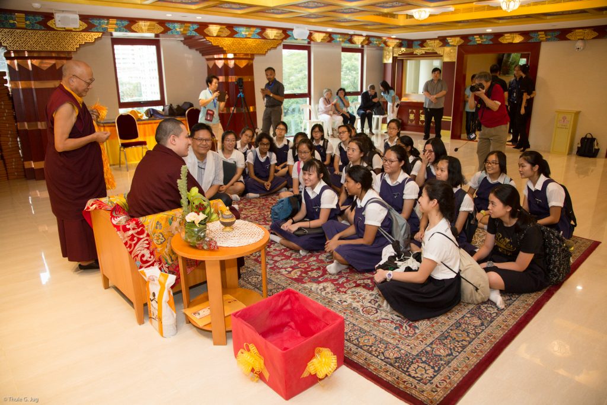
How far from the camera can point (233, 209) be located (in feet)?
12.0

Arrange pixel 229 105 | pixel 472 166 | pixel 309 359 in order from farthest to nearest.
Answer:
pixel 229 105 → pixel 472 166 → pixel 309 359

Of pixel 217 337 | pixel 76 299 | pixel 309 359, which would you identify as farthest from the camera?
pixel 76 299

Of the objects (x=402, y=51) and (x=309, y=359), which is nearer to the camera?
(x=309, y=359)

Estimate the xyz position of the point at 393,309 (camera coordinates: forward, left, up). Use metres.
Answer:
(2.99, -0.62, -0.73)

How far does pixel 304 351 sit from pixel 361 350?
0.58m

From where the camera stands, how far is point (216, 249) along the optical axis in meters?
2.58

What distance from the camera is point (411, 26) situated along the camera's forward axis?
9.20 metres

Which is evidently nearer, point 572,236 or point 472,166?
point 572,236

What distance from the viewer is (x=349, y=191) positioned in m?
3.54

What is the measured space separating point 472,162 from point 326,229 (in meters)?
5.21

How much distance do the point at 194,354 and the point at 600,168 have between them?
776 cm

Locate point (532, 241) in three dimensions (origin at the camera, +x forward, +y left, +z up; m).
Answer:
(2.99, -1.57, -0.26)

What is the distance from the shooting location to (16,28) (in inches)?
245

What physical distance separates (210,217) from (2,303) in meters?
1.85

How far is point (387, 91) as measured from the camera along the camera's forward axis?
1196cm

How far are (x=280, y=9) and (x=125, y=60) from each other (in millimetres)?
3467

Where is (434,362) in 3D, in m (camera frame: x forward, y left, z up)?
(2.49, -0.75, -0.91)

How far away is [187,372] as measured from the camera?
2449 millimetres

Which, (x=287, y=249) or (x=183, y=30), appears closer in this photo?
(x=287, y=249)

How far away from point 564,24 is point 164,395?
9.49m

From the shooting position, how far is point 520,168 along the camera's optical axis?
3.85m

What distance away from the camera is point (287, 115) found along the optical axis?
1170 cm
